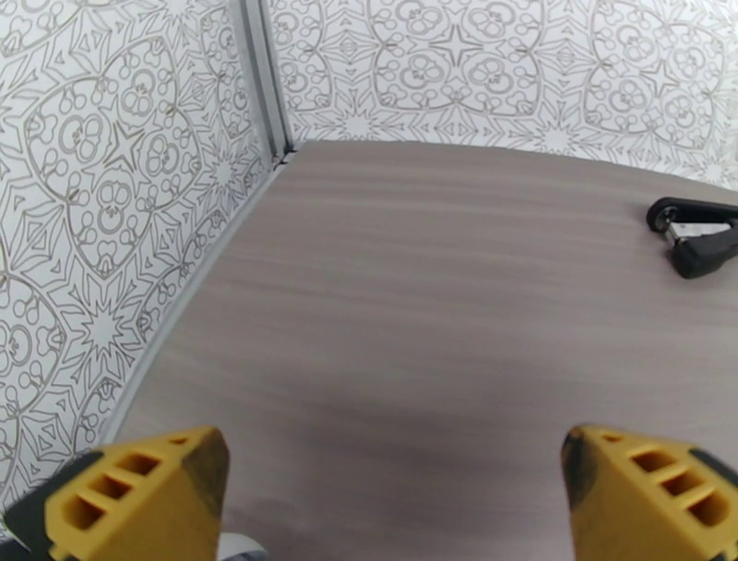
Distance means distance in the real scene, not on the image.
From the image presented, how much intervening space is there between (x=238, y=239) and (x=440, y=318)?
0.631ft

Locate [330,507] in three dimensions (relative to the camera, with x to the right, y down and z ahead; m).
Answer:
(-0.029, 0.121, 0.165)

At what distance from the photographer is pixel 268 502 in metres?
0.167

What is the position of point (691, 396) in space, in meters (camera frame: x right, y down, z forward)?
(0.199, 0.084, 0.177)

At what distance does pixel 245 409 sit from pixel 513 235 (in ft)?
0.769

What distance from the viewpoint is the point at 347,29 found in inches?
14.62

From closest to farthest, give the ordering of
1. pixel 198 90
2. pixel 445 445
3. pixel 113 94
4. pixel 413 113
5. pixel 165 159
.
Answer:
pixel 445 445
pixel 113 94
pixel 165 159
pixel 198 90
pixel 413 113

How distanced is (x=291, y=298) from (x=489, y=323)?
0.453ft

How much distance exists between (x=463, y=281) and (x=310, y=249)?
0.123 meters

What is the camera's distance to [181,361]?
235mm

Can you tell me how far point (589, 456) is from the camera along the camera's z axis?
77mm

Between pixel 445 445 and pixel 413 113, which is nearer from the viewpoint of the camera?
pixel 445 445

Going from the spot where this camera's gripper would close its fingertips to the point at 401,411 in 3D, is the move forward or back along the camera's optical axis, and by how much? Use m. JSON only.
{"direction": "forward", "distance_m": 0.113}

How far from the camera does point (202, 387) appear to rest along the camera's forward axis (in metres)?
0.219

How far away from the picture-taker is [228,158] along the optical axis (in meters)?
0.413

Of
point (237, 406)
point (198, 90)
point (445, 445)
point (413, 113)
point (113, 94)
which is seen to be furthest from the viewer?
point (413, 113)

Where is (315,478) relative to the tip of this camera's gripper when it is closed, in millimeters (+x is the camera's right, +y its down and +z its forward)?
(-40, 62, 87)

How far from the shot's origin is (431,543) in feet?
0.485

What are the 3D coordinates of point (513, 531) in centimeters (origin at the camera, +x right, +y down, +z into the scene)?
(6.2, 12.9, 14.7)

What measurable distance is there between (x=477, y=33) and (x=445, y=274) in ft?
0.884

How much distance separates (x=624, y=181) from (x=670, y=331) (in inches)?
7.88

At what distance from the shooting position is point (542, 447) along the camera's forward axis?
0.583 ft

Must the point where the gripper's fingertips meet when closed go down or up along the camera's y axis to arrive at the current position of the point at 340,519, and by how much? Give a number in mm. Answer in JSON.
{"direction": "down", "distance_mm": 78}

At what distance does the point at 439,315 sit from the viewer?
0.817 ft

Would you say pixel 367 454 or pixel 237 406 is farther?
pixel 237 406

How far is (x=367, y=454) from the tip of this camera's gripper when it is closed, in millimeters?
109

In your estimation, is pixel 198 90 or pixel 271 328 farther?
pixel 198 90
